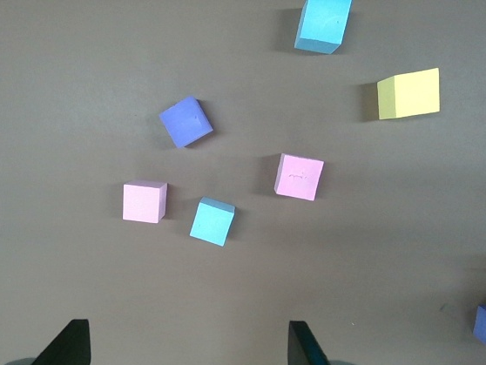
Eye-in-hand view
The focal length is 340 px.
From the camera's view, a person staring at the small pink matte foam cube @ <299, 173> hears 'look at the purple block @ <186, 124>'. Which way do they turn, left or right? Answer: left
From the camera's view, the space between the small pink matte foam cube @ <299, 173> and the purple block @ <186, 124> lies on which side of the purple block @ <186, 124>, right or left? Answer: right
